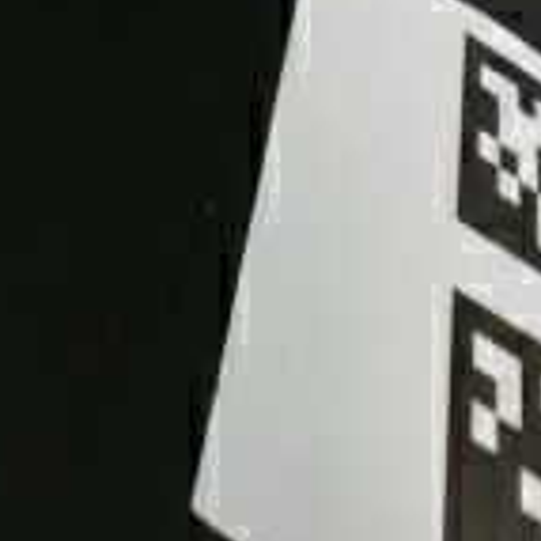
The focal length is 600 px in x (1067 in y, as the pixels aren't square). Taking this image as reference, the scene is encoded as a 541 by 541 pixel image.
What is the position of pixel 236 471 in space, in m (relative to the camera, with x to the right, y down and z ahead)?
(-0.007, 0.023, 0.122)

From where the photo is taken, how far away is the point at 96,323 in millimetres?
126

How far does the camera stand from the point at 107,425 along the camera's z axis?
0.12m

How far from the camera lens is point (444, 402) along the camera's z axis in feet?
0.47

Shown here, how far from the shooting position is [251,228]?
14.6 cm

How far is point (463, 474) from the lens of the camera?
136 mm

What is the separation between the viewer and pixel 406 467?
0.437ft

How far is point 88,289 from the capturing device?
0.13 metres

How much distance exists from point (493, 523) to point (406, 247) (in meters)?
0.04

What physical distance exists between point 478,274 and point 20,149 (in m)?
0.12

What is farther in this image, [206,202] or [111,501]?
[206,202]

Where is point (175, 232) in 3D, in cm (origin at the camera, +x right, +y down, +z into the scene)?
(-2.2, -0.5, 14.0)

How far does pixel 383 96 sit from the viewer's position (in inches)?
6.91

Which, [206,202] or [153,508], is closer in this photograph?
[153,508]

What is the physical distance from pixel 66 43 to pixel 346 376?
0.08m

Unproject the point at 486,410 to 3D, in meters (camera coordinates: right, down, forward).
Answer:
(0.052, 0.019, 0.144)

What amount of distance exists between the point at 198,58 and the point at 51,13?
0.125 feet

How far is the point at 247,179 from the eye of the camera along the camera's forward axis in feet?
0.50

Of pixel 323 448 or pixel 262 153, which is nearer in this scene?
pixel 323 448

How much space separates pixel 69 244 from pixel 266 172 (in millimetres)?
50

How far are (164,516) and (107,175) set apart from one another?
50 mm
